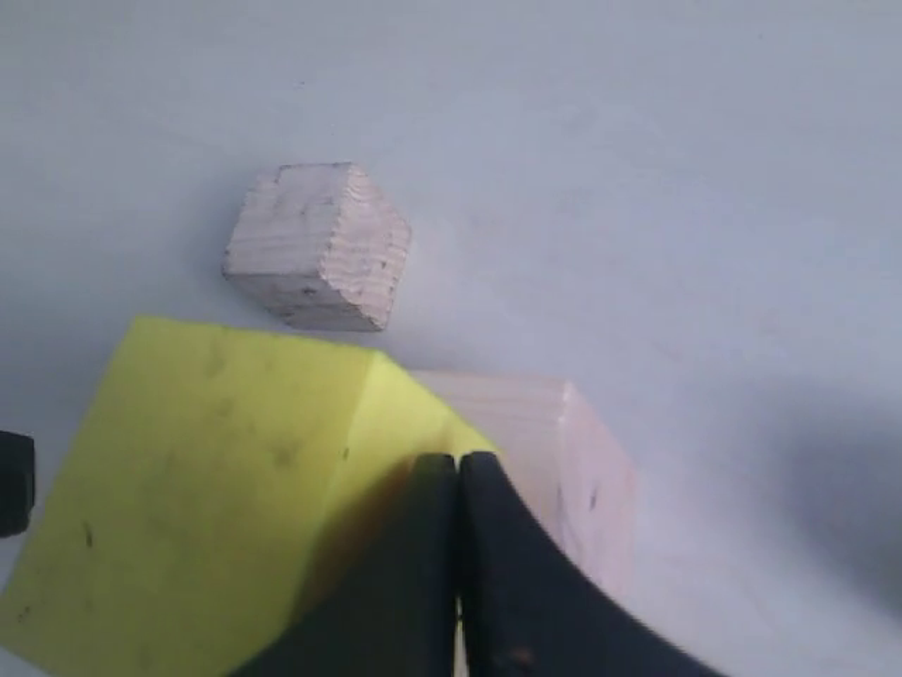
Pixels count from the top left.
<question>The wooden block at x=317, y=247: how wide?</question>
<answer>about 2.7 inches</answer>
